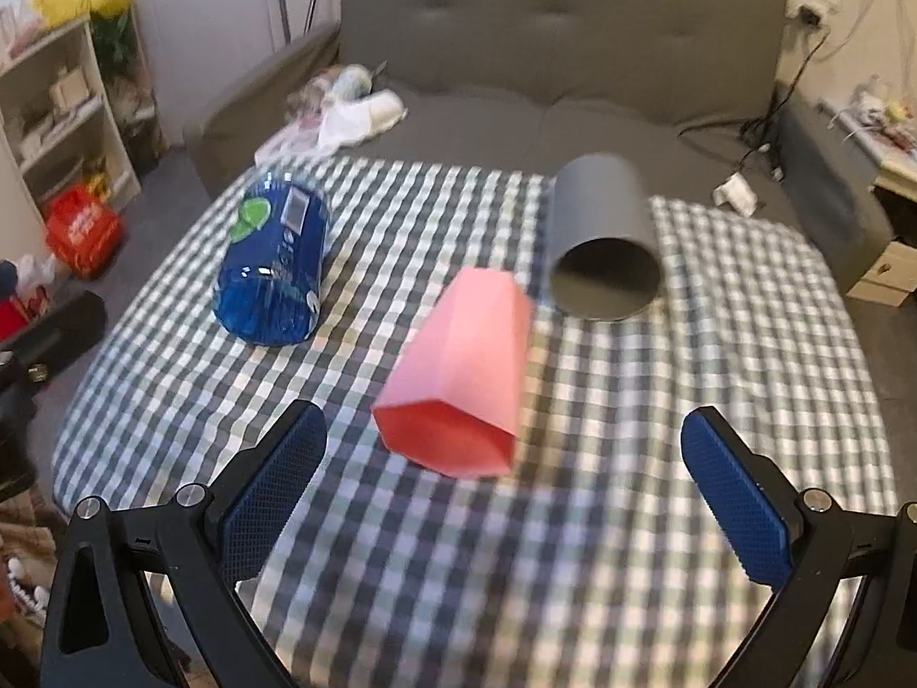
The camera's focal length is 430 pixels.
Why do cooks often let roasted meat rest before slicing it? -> Resting helps the meat hold on to more of its juices when it is cut.
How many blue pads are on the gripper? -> There are two blue pads.
longest dimension the pink faceted cup located at (458, 372)
Measure in metres. Format: JSON -> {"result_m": 0.106}
For the log: distance between the pink faceted cup located at (458, 372) and the tablecloth located at (507, 580), in metres? Format: JSON -> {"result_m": 0.101}
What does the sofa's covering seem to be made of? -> It looks like a grey fabric.
In the real world, how wide is the pink faceted cup located at (458, 372), in metres? Format: JSON -> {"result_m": 0.057}
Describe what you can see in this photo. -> A black gripper with blue pads reaches over a surface covered by a checkered cloth, where a few objects are lying on their sides. Behind it is a grey sofa with some bags and other items on it. Shelves stand on the left, and another cluttered surface is on the right.
